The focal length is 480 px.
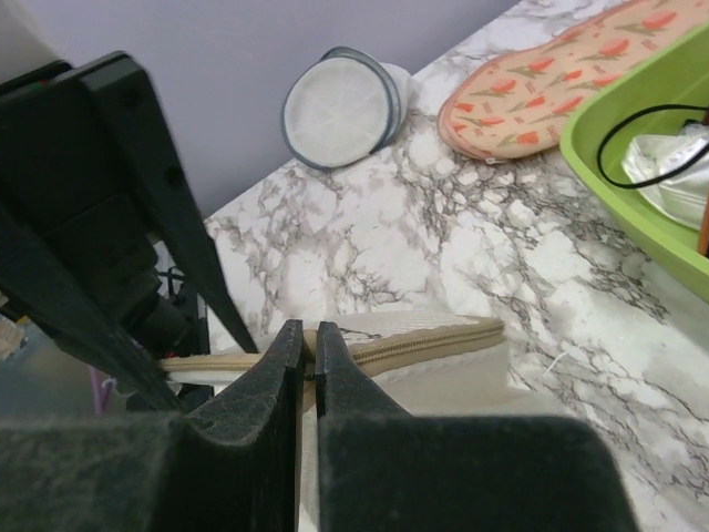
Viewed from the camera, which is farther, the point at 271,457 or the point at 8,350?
the point at 8,350

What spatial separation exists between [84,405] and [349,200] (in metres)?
0.444

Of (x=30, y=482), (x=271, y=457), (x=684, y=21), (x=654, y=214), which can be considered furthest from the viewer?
(x=684, y=21)

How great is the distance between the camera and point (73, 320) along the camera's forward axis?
164mm

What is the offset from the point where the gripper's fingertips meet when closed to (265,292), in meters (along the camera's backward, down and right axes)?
(-0.435, 0.012, -0.096)

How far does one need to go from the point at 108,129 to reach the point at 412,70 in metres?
0.712

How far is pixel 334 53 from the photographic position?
2.204ft

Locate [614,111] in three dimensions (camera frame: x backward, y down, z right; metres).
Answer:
(-0.404, -0.128, 0.214)

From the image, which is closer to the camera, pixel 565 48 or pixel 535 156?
pixel 535 156

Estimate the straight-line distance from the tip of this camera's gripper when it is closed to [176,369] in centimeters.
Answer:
7.5

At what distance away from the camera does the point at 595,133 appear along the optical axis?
16.00 inches

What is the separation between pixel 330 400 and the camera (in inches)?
3.31

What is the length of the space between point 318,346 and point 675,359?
0.988 ft

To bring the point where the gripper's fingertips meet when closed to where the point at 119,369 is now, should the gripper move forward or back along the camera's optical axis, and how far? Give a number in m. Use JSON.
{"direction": "forward", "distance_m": 0.028}

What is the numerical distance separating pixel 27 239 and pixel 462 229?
0.402m

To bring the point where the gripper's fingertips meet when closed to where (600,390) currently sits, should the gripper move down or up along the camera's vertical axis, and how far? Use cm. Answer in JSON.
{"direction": "down", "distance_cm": 6.5}

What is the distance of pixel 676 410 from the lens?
0.303 metres

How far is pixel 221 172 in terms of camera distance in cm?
80.3

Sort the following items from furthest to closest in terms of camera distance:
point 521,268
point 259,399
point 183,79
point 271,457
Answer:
point 183,79 > point 521,268 > point 259,399 > point 271,457

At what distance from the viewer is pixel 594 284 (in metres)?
0.384

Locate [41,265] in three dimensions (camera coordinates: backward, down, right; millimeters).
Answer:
(-159, 0, -107)

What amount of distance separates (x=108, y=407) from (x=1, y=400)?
30.7 cm

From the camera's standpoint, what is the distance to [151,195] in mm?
177

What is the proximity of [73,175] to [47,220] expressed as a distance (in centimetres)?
1.8

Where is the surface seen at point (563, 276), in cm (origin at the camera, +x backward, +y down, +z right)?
(-40.1, 0.9, 17.1)

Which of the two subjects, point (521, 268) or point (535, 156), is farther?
point (535, 156)

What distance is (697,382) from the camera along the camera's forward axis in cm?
30.7
